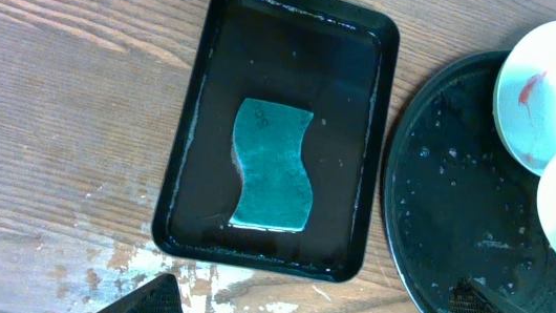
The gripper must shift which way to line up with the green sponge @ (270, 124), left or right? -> Left.
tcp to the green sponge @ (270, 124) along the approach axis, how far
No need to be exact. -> Roughly 23 centimeters.
